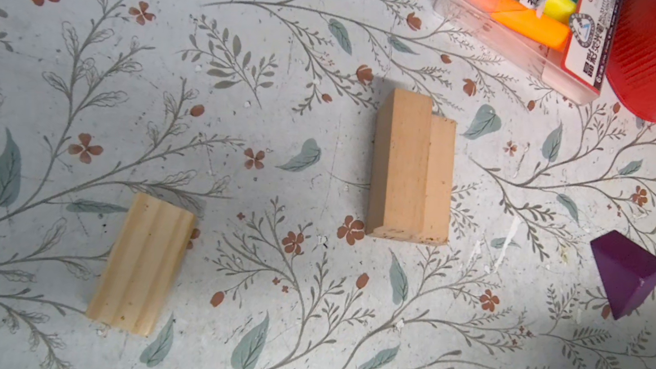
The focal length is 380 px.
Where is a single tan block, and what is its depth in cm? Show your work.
Location: (143, 265)
Edge pixels: (111, 253), (175, 279)
Apparent size = sqrt((175 - 111)**2 + (279 - 253)**2) = 69 px
Physical size ~ 3.1 cm
Distance = focal length * physical size / apparent size = 380 * 3.1 / 69 = 17.1 cm
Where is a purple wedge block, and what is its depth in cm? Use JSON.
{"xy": [629, 278], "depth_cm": 26.3}
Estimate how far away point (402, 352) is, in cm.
23.3
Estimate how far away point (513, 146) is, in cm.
27.1
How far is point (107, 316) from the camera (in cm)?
17.7
